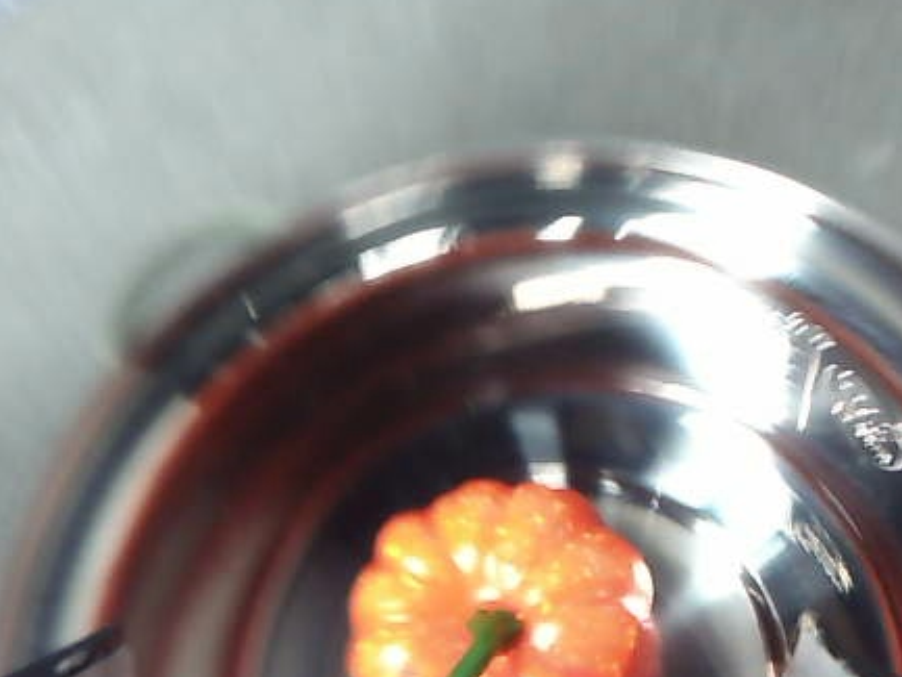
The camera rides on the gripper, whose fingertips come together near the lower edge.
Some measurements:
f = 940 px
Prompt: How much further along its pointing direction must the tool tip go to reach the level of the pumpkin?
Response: 7.2 centimetres more.

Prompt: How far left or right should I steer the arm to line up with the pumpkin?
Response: 1.0 centimetres right or so.

